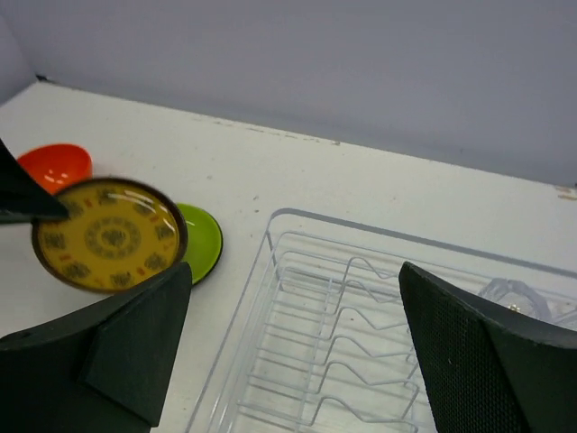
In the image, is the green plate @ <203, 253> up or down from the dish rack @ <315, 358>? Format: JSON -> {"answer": "up"}
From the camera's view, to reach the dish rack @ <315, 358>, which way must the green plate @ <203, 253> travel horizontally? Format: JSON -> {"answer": "right"}
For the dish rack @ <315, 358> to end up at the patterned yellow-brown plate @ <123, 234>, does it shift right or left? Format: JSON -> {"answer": "left"}
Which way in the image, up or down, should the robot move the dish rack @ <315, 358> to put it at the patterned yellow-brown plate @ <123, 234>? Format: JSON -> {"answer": "up"}
